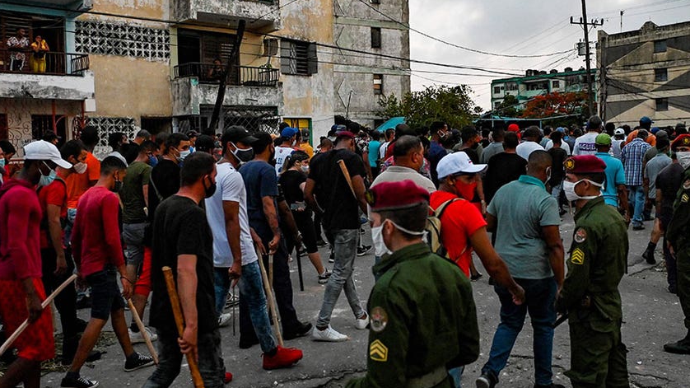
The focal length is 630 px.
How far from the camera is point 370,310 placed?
2.58 m

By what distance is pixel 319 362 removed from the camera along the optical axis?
18.4 feet

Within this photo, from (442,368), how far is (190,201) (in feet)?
6.88

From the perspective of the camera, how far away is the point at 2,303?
4.66 meters

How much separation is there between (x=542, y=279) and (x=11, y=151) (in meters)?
6.79

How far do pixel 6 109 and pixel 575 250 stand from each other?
64.9ft

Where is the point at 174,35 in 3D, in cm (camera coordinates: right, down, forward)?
(-638, -596, 2375)

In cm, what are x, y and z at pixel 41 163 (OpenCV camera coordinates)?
(-233, -24, 498)

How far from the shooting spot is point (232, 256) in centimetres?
567

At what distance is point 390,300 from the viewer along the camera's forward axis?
2.52 meters

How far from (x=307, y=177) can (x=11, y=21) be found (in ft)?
52.0

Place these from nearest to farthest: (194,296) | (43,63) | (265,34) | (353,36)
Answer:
(194,296) < (43,63) < (265,34) < (353,36)

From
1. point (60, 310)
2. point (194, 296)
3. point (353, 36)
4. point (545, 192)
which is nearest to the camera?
point (194, 296)

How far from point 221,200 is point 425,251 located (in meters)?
3.21

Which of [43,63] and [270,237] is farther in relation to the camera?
[43,63]

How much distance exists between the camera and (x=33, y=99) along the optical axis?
1997 centimetres

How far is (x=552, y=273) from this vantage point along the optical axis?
4.61m

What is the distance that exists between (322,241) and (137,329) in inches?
211

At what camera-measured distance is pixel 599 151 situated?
9483mm

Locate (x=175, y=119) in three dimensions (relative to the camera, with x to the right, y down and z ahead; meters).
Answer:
(-6.32, -2.82, 23.88)

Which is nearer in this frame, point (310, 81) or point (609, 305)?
point (609, 305)

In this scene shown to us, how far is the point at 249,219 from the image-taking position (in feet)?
20.9
